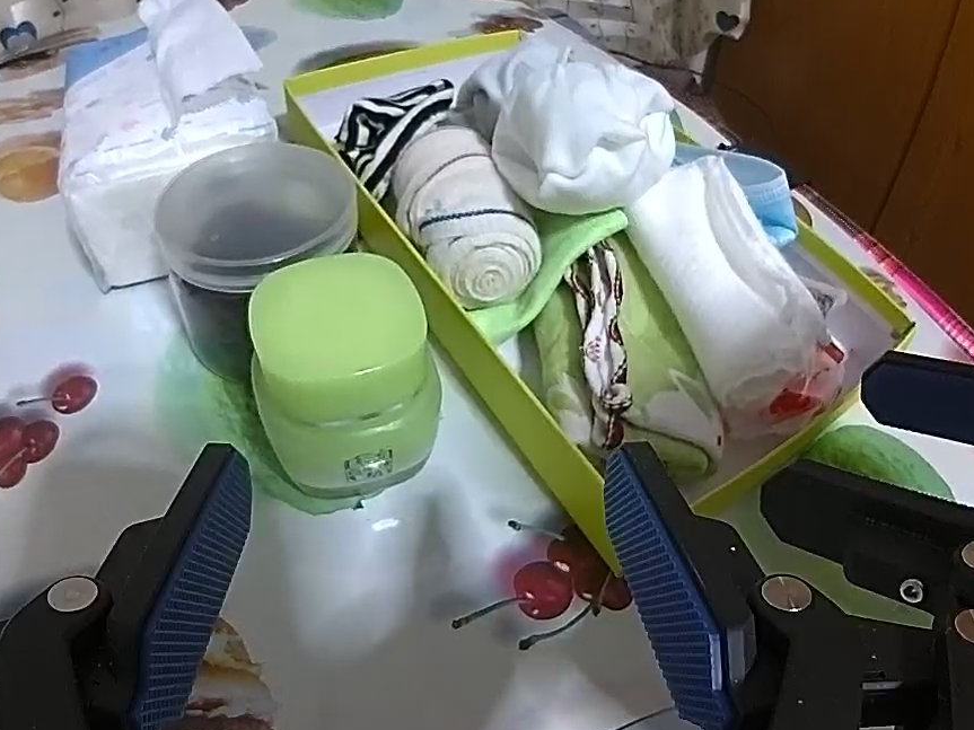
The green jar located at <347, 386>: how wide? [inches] 1.9 inches
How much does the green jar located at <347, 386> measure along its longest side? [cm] 7.2 centimetres
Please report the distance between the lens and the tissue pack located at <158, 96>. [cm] 25.5 centimetres
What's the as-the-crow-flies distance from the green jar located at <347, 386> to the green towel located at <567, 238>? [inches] 4.1 inches
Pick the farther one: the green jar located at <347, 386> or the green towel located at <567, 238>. The green towel
